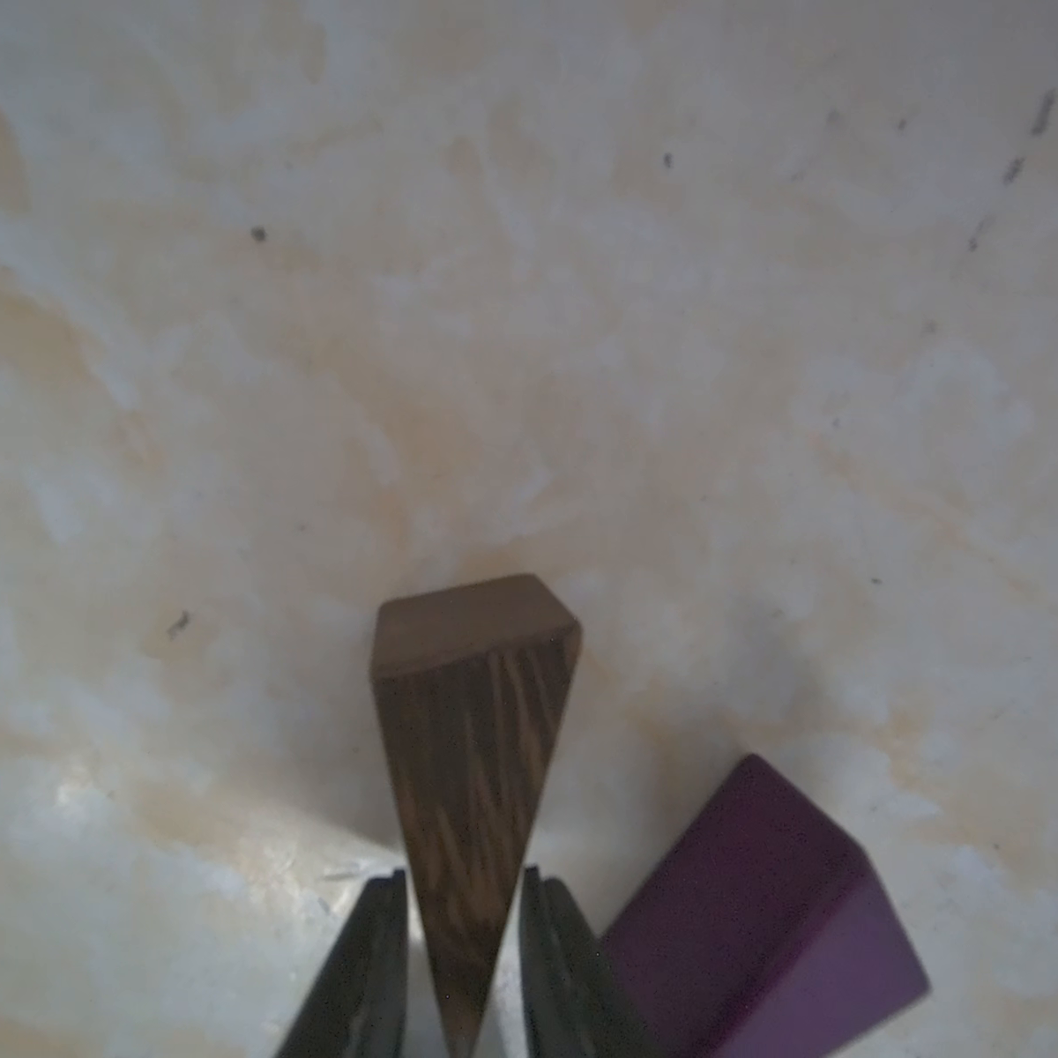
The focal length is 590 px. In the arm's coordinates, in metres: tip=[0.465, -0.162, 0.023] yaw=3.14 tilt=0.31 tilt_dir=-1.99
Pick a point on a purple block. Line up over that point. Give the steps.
Purple block: pixel (759, 953)
Spot straight below the gripper: (449, 896)
Offset right in the image ≈ 0.043 m
Offset up in the image ≈ -0.001 m
Image right, in the arm's axes = (cos(yaw), sin(yaw)) = (cos(3.14), sin(3.14)) = (-1.000, 0.002)
Image up, in the arm's axes = (-sin(yaw), cos(yaw)) = (-0.002, -1.000)
Move = offset right × image right + offset up × image up = 0.043 × (-1.000, 0.002) + (-0.001) × (-0.002, -1.000) = (-0.043, 0.001) m
New position = tip + move = (0.465, -0.162) + (-0.043, 0.001) = (0.422, -0.161) m
Distance to move = √((-0.043)² + 0.001²) = 0.043 m
Lined up before the move (within 0.02 m)? 0.043 ≥ 0.02, so no
